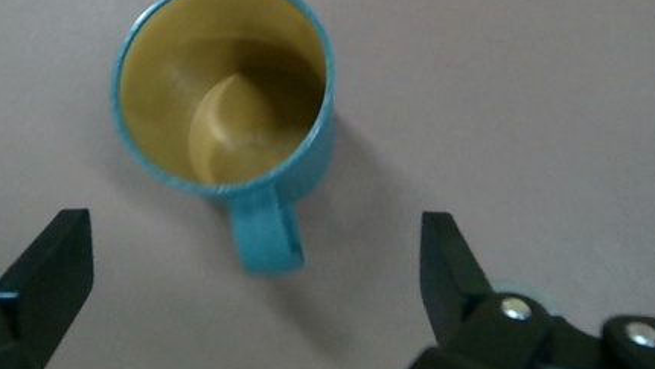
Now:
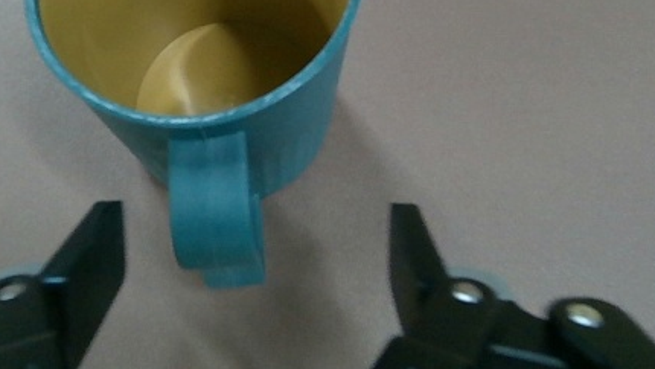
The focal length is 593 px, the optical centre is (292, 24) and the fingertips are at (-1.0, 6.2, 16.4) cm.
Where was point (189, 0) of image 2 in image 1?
[213, 68]
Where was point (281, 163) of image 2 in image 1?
[301, 184]
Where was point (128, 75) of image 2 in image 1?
[179, 131]
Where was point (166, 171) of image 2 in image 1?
[226, 212]
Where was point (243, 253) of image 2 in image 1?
[287, 263]
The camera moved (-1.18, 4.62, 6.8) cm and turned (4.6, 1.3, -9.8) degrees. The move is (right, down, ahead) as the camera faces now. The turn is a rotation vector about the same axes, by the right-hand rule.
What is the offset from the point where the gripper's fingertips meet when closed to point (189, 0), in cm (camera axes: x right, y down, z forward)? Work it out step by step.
In image 1: (213, 68)
Lens distortion: small
Corrected for the turn = (213, 68) rotated by (-4.6, -1.3, 9.8) degrees = (188, 101)
Disparity in y = 101 - 0 = 101 px
Pixels from centre = 101 - 24 = 77 px
Depth = (focal length · move down - pixels from centre · move ahead) / disparity = (593 · 4.62 - 77 · 6.8) / 101 = (2739.66 - 523.6) / 101 = 2216.06 / 101 = 21.9 cm
Right of the camera = (x - centre x) · depth / focal length = (189 - 292) · 21.9 / 593 = -3.8 cm
Down from the camera = (y - centre y) · depth / focal length = (0 - 24) · 21.9 / 593 = -0.9 cm
Offset = (right, down, depth) - fingertips = (-3.8, -0.9, 21.9) - (-1.0, 6.2, 16.4) = (-2.8, -7.1, 5.5) cm
Between the fingers? no
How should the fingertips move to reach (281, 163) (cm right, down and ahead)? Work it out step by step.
In image 1: (301, 184)
Lens distortion: small
Corrected for the turn = (301, 184) rotated by (-4.6, -1.3, 9.8) degrees = (255, 234)
Disparity in y = 234 - 163 = 71 px
Pixels from centre = 234 - 24 = 210 px
Depth = (focal length · move down - pixels from centre · move ahead) / disparity = (593 · 4.62 - 210 · 6.8) / 71 = (2739.66 - 1428) / 71 = 1311.66 / 71 = 18.5 cm
Right of the camera = (x - centre x) · depth / focal length = (281 - 292) · 18.5 / 593 = -0.3 cm
Down from the camera = (y - centre y) · depth / focal length = (163 - 24) · 18.5 / 593 = 4.3 cm
Offset = (right, down, depth) - fingertips = (-0.3, 4.3, 18.5) - (-1.0, 6.2, 16.4) = (0.7, -1.9, 2.1) cm
Between the fingers? no
